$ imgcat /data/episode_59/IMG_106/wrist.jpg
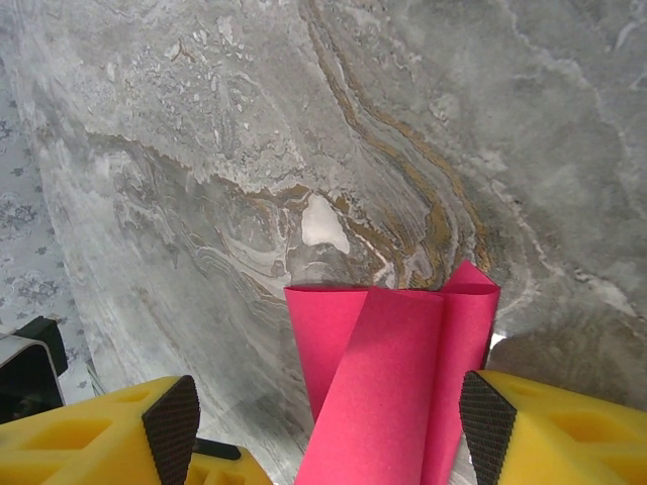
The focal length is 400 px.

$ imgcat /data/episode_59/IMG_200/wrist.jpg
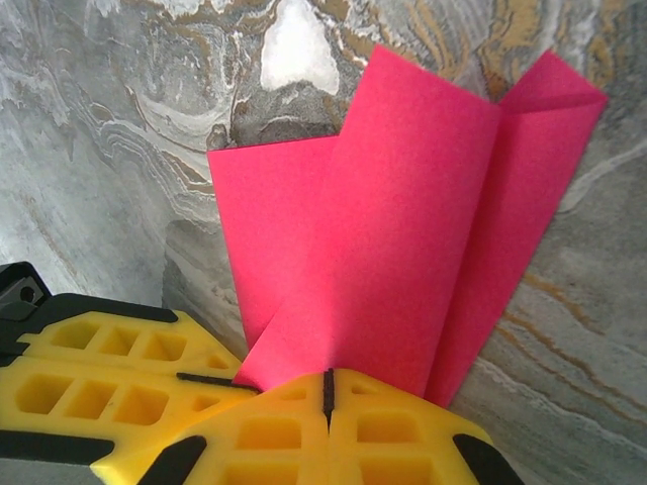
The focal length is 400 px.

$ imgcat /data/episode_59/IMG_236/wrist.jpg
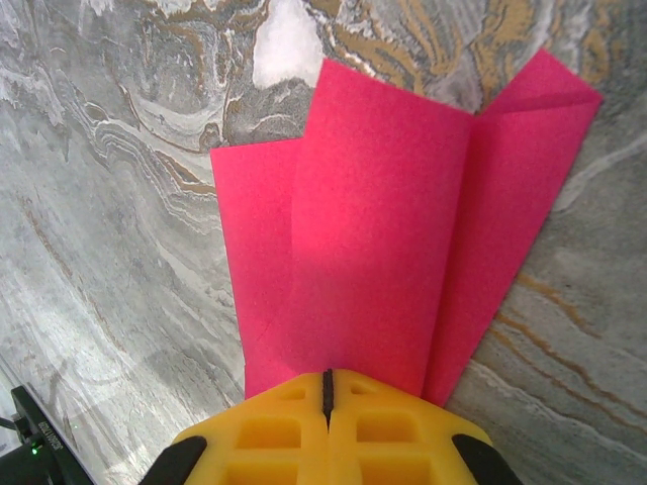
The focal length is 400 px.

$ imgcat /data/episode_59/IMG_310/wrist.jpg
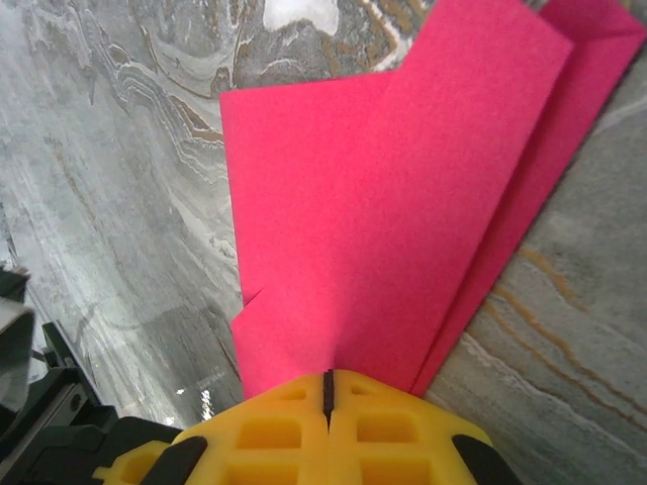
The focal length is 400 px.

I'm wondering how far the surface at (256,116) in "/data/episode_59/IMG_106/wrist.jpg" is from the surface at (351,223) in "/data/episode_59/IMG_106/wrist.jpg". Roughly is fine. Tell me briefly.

Estimated: 2 inches.

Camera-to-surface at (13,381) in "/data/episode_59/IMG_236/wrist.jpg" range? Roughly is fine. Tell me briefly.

Looks like 17 inches.

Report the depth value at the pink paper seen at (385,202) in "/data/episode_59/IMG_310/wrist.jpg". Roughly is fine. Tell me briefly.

Approximately 3 inches.

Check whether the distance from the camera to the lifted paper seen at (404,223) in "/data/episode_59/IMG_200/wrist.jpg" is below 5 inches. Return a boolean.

True

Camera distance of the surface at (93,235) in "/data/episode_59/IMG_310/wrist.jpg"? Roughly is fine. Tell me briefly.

It's about 9 inches away.

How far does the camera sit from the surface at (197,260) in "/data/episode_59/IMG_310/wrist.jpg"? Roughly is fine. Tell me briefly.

5 inches or so.

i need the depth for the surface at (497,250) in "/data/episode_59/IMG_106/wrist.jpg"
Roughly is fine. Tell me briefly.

Around 3 inches.

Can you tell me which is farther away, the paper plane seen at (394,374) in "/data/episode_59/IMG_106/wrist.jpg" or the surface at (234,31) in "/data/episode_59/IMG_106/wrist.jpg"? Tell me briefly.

It would be the surface at (234,31) in "/data/episode_59/IMG_106/wrist.jpg".

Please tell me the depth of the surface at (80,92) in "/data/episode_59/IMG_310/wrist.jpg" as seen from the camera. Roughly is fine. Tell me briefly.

Its depth is about 7 inches.

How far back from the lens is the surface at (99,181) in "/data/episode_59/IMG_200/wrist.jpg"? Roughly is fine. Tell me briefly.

That's 6 inches.

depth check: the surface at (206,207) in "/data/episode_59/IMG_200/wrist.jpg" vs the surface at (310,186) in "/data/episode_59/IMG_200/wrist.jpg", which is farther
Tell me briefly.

The surface at (206,207) in "/data/episode_59/IMG_200/wrist.jpg" is deeper.

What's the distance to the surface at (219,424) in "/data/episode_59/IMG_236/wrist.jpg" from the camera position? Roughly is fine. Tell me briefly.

The depth is 3 inches.

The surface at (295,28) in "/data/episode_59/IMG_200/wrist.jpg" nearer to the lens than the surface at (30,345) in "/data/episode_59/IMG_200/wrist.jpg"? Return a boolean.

True

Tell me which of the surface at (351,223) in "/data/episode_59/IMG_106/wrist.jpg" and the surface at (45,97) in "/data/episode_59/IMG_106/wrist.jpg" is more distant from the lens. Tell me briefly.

The surface at (45,97) in "/data/episode_59/IMG_106/wrist.jpg" is more distant.

